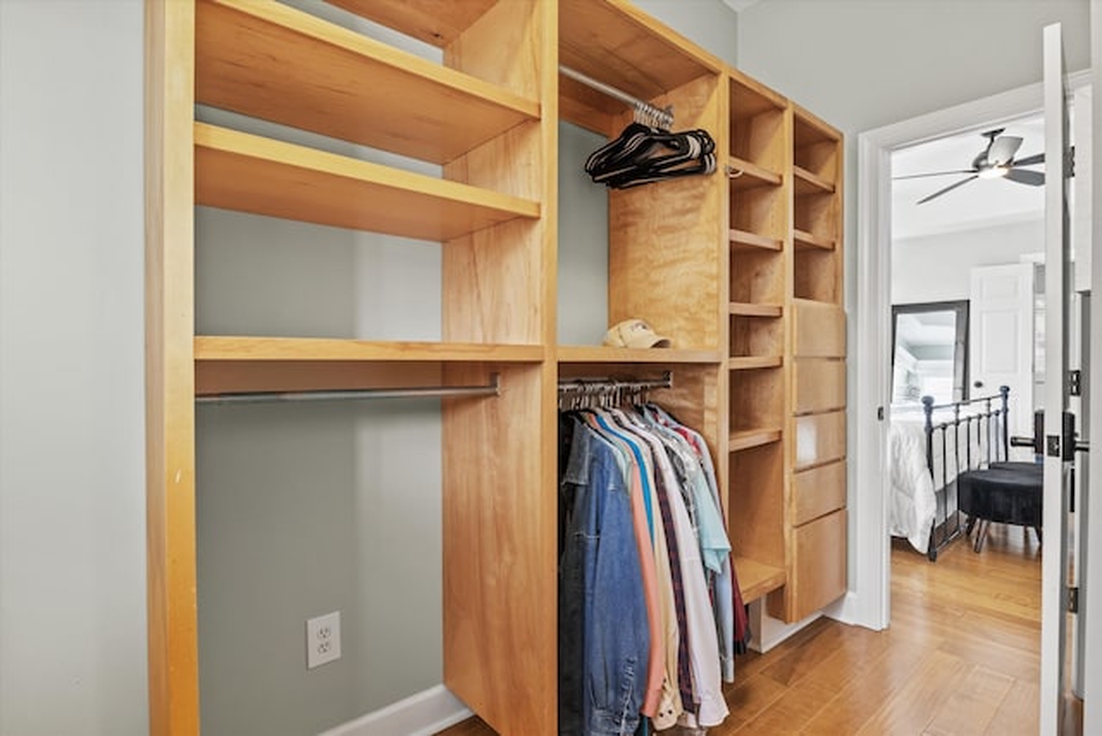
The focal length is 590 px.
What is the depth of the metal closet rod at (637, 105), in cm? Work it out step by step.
Edge pixels: (559, 72), (673, 121)
Physical size ~ 41.8 cm
Size in pixels = sqrt((673 - 559)**2 + (121 - 72)**2) = 124 px
Depth = focal length * physical size / size in pixels = 590 * 41.8 / 124 = 198.9 cm
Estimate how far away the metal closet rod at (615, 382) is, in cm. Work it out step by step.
Edge pixels: (558, 387), (673, 380)
Physical size ~ 37.7 cm
Size in pixels = sqrt((673 - 558)**2 + (387 - 380)**2) = 115 px
Depth = focal length * physical size / size in pixels = 590 * 37.7 / 115 = 193.4 cm
